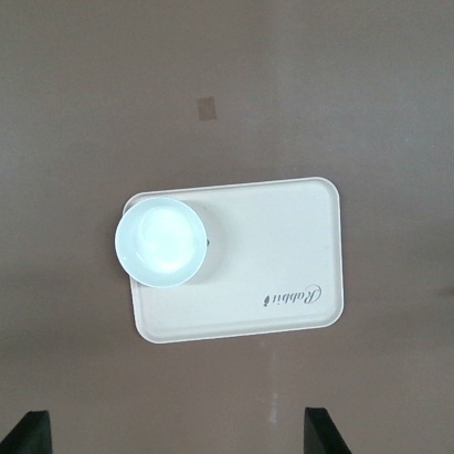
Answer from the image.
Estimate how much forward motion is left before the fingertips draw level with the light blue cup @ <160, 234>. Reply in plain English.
Still 432 millimetres.
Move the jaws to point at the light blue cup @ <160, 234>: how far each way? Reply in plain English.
You'd go 54 millimetres to the left and 53 millimetres up.
